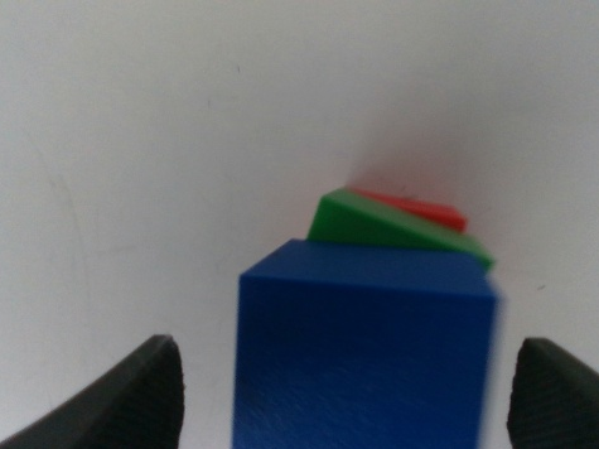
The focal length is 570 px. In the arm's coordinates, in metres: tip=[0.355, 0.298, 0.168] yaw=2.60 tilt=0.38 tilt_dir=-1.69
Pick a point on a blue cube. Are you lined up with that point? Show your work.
Blue cube: at (365, 353)
Going straight down, the gripper lands at: (349, 364)
Gap right in the picture ~ 0.003 m
Gap up in the picture ~ 0.002 m
Picture right, in the arm's axes = (cos(yaw), sin(yaw)) = (cos(2.60), sin(2.60)) = (-0.857, 0.516)
Picture up, in the arm's axes = (-sin(yaw), cos(yaw)) = (-0.516, -0.857)
Move = gap right * picture right + gap up * picture up = 0.003 * (-0.857, 0.516) + 0.002 * (-0.516, -0.857) = (-0.004, 0.000) m
Target = tip + move = (0.355, 0.298) + (-0.004, 0.000) = (0.351, 0.298) m
Distance to move = sqrt((-0.004)**2 + 0.000**2) = 0.004 m
Lined up (within 0.02 m)? 0.004 < 0.02, so yes
